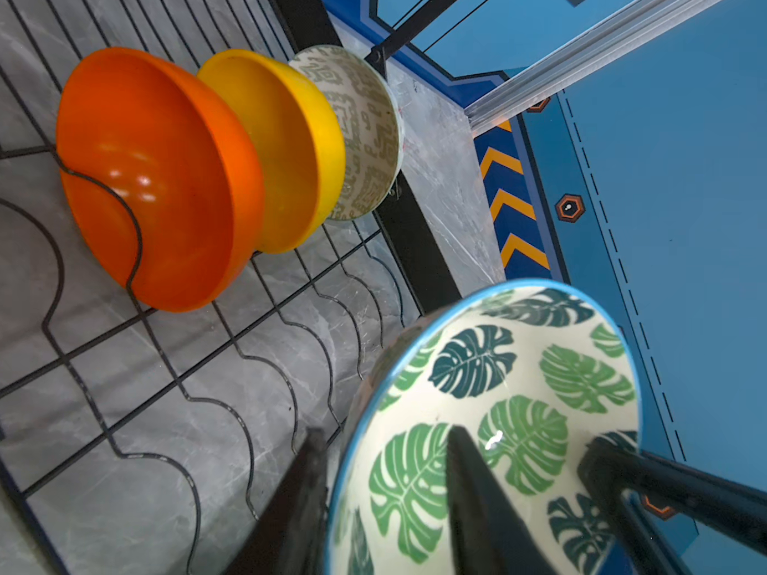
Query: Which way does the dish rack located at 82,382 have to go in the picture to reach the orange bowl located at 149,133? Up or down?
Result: Up
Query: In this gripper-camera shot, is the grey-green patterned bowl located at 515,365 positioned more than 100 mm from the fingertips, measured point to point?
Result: No
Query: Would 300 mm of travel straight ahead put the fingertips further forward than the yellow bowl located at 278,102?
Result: Yes
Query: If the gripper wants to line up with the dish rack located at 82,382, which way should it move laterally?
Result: Left
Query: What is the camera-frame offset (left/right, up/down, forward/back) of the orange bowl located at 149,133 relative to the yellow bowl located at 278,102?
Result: Left by 58 mm, down by 19 mm, back by 16 mm
